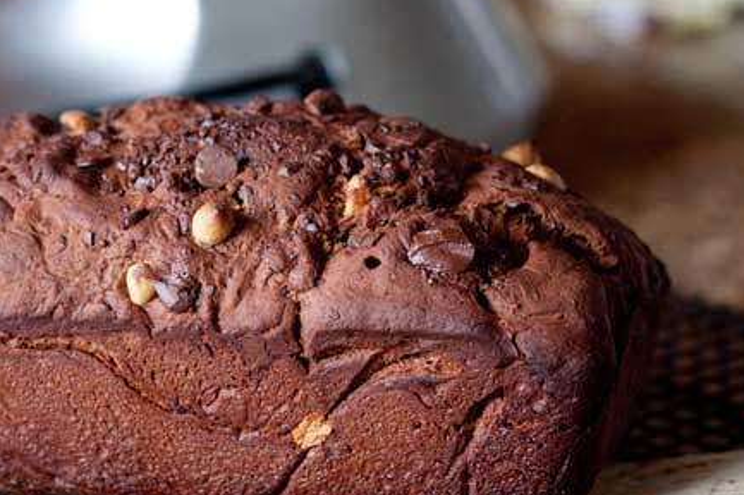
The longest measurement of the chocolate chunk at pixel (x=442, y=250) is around 0.015 m.
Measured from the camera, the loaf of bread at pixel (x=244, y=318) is 0.579 m away.
